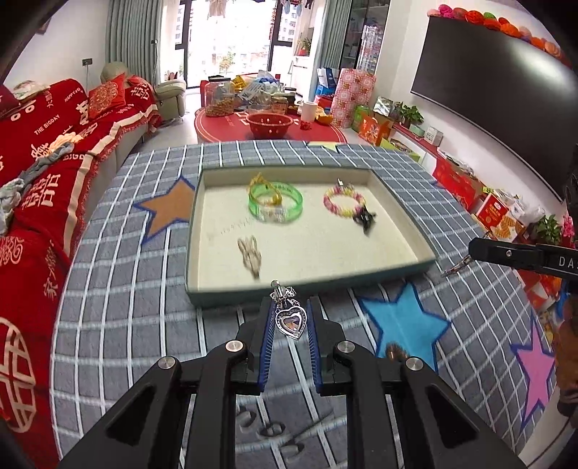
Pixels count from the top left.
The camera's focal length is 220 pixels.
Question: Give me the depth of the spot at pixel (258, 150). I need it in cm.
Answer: 43.5 cm

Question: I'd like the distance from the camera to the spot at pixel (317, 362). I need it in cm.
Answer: 7.6 cm

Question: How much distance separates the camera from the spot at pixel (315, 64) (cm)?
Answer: 245.9 cm

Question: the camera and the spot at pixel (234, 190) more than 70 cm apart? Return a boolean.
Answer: false

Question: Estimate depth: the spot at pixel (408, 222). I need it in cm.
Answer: 29.3 cm

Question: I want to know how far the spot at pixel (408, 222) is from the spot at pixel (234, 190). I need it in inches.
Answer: 10.4 in

